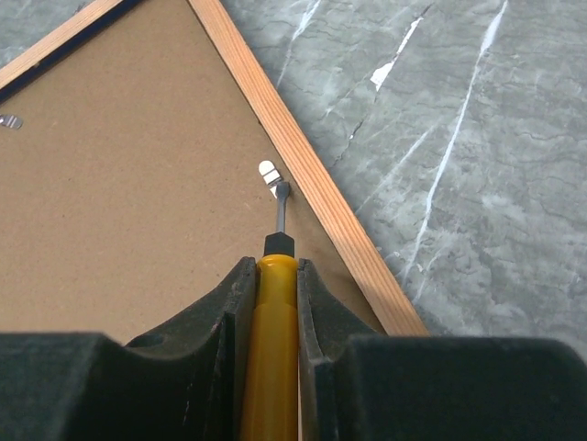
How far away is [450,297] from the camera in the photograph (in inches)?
6.98

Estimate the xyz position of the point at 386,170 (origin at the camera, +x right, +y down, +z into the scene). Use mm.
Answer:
(46, -25, 198)

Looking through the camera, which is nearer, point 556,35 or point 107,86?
point 556,35

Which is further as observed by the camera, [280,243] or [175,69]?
[175,69]

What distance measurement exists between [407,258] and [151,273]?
133 millimetres

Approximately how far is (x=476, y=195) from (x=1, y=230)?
27.8 centimetres

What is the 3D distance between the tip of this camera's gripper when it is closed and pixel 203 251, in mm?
73

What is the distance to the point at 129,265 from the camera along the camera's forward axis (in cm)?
21.9

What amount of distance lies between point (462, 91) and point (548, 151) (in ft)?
0.159

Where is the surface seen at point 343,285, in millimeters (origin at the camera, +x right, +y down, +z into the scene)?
(23, 30, 185)

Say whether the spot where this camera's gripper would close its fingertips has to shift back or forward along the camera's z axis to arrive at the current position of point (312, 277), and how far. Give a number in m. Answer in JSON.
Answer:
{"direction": "back", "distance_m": 0.029}

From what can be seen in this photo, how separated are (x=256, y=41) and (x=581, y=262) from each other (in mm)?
202

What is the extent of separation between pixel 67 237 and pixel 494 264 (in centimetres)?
23.1

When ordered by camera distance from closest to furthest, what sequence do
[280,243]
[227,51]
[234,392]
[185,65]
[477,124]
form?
1. [234,392]
2. [280,243]
3. [477,124]
4. [227,51]
5. [185,65]

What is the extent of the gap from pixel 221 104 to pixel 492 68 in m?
0.143

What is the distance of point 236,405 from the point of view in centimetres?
8.6

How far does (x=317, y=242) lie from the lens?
194 millimetres

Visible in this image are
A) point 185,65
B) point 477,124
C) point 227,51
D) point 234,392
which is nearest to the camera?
point 234,392

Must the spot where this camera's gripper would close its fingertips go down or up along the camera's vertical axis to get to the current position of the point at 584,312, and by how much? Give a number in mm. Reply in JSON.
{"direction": "down", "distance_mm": 20}

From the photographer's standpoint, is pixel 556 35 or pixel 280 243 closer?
pixel 280 243

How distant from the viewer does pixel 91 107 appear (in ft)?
0.818

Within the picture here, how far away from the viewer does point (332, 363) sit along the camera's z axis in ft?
0.133

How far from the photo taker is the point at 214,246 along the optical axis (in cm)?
20.8

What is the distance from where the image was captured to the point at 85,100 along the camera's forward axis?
0.252 metres

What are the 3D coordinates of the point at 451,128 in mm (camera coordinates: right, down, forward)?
(77, -45, 194)

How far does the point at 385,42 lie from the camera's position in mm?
213

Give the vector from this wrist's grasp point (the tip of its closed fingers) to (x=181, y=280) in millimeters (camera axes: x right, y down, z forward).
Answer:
(-53, 14, 60)
